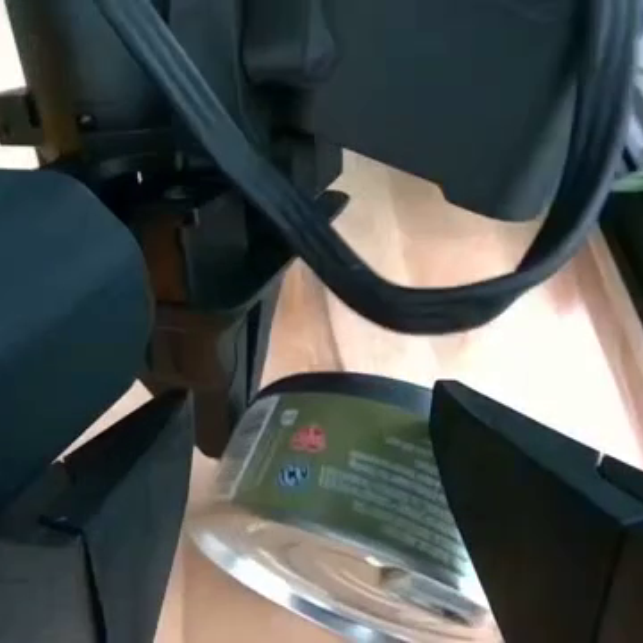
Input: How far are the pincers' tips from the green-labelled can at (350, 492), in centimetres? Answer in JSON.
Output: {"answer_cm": 1.8}
